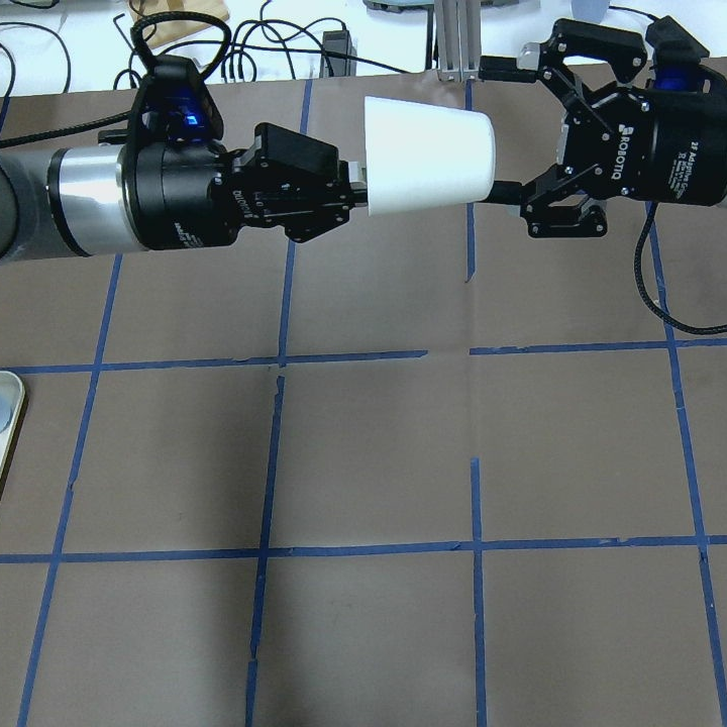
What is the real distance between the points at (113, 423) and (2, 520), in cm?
16.2
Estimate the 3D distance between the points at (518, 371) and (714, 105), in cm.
45.7
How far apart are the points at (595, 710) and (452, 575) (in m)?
0.196
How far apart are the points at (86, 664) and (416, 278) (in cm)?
58.3
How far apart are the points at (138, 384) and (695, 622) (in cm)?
71.4
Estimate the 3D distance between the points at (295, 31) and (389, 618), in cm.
98.8
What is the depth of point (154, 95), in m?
0.498
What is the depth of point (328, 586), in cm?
77.4
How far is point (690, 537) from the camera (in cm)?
77.6
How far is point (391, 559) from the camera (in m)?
0.780
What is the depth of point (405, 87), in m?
1.074
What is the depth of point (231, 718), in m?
0.724
